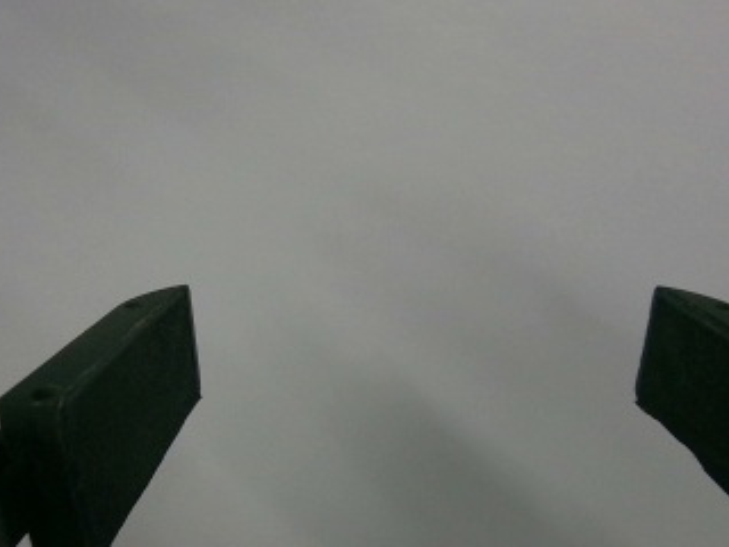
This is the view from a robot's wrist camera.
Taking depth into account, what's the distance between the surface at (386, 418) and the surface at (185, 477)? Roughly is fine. 6 centimetres or so.
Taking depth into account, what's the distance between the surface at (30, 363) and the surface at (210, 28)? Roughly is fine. 18 centimetres or so.
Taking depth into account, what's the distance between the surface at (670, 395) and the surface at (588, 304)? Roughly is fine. 9 centimetres or so.
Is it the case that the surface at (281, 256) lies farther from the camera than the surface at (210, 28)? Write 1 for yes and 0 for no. 0
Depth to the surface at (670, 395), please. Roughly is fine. 9 centimetres or so.
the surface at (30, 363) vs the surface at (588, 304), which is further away The more distant is the surface at (588, 304).
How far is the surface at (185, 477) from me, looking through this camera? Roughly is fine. About 13 centimetres.
